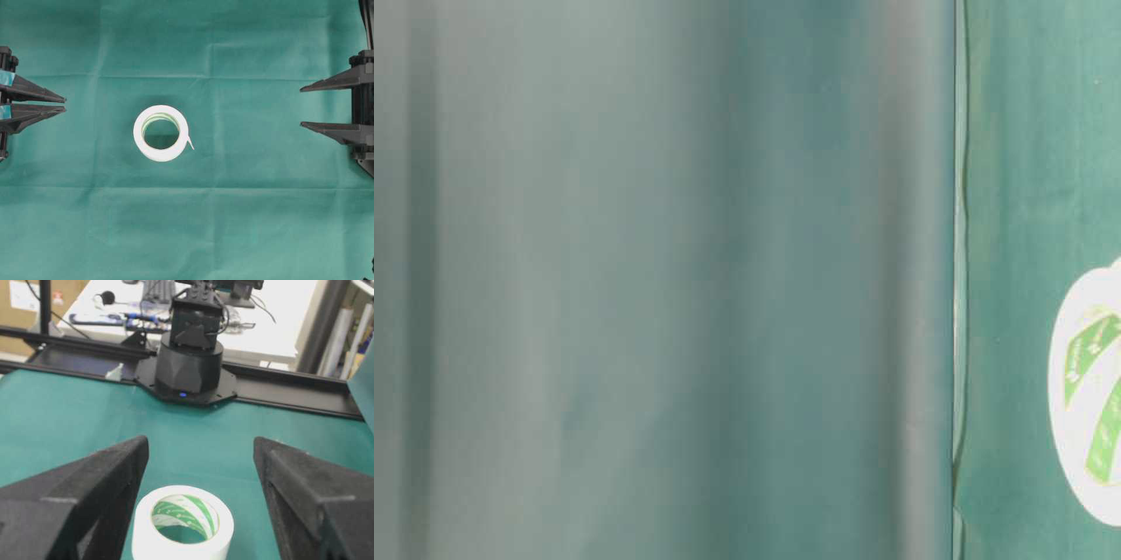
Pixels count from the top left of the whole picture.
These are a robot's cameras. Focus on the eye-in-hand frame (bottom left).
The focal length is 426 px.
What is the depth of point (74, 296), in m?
2.325
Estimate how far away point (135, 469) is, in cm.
13.5
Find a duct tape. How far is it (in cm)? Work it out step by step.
Pixel: (183, 546)
Edge pixels: (133, 527), (233, 527)
Size in pixels = 233 − 133 = 100 px
Actual size ≈ 10.4 cm
Depth = focal length × actual size ÷ size in pixels = 426 × 10.4 ÷ 100 = 44.3 cm
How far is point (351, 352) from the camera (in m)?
2.637
